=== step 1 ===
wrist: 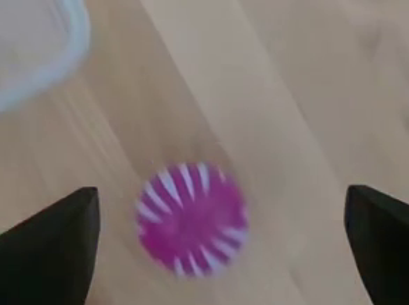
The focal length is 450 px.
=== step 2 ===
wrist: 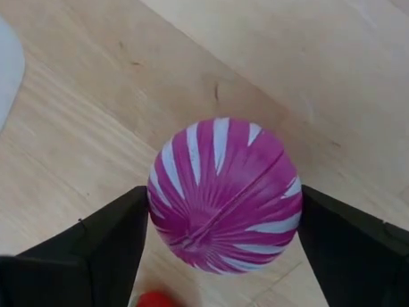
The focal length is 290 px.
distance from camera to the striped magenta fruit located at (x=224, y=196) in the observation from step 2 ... 8.7 centimetres
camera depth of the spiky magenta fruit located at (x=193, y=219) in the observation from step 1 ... 21.3 centimetres
